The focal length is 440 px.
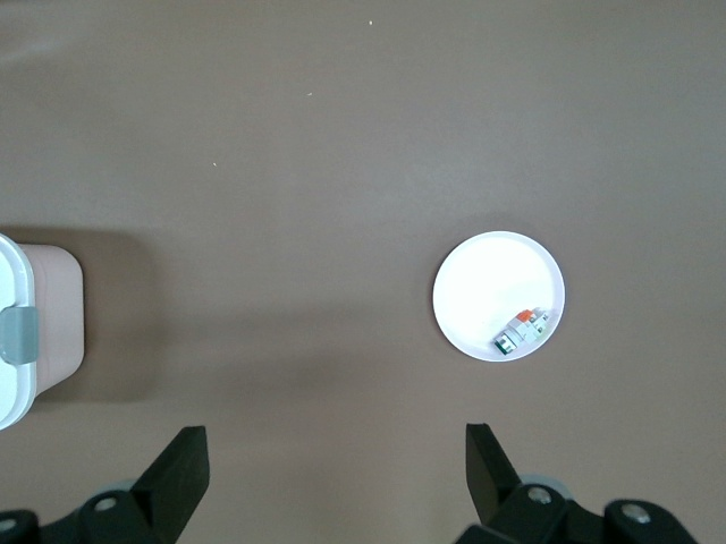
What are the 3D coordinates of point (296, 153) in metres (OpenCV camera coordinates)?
(-0.098, -0.171, 0.623)

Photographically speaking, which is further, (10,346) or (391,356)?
(391,356)

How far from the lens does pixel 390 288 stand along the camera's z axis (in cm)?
63.6

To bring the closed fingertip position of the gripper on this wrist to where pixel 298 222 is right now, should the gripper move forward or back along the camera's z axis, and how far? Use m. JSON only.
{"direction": "forward", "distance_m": 0.468}

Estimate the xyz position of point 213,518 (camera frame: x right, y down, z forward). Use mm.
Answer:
(-235, 378, 671)

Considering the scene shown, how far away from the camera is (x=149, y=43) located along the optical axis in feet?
2.016

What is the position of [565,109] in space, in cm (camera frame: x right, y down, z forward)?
(27.9, -23.1, 61.0)

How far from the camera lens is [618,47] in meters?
0.601

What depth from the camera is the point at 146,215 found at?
0.635 meters

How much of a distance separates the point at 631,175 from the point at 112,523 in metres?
0.702

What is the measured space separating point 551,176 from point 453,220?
15.2cm

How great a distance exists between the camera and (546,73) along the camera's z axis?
607 mm

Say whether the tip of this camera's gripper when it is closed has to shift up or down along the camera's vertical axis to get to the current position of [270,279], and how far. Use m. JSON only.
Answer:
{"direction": "up", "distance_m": 0.052}

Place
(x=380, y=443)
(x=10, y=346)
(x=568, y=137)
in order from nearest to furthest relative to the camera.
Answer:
(x=10, y=346)
(x=568, y=137)
(x=380, y=443)

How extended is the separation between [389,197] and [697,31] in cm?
47.6

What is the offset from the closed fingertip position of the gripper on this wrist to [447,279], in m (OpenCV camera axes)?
(0.127, -0.052, 0.462)

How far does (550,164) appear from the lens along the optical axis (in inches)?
24.29

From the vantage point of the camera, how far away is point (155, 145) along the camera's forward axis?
626 millimetres

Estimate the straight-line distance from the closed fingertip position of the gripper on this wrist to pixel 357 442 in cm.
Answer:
52.9

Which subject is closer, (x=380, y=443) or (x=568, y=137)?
(x=568, y=137)

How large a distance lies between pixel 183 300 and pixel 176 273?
4.1cm

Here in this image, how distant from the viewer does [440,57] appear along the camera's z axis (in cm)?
60.8

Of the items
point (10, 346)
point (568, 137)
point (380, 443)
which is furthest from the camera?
point (380, 443)

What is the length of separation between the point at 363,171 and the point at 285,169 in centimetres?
11.2

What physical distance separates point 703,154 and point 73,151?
0.899 metres

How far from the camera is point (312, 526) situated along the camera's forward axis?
0.669 m
